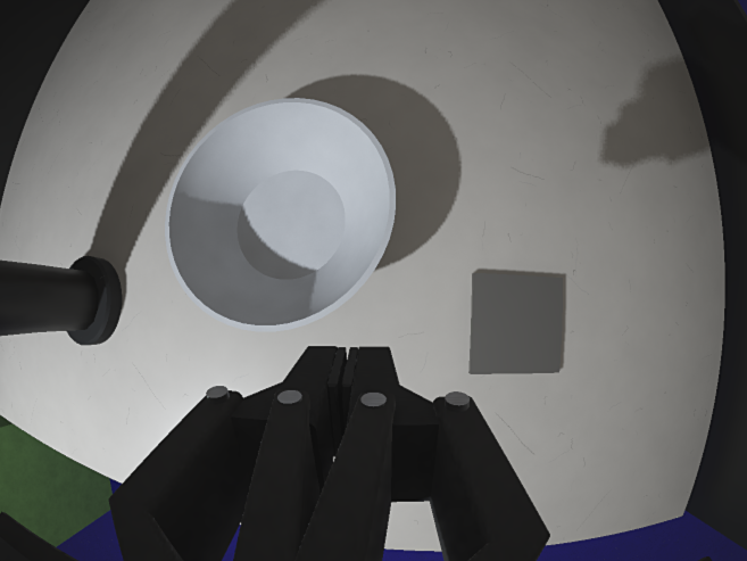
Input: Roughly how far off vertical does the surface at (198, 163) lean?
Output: 27°
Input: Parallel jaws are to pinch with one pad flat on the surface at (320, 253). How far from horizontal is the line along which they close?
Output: 90°
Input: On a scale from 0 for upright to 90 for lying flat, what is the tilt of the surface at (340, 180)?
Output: 39°
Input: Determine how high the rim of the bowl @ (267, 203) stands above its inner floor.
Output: 2.0 in
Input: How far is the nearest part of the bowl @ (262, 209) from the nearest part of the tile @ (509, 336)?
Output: 3.2 in
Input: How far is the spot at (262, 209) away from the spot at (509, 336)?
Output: 8.9 in
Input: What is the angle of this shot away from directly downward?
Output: 6°
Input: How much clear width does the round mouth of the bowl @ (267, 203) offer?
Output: 6.4 in
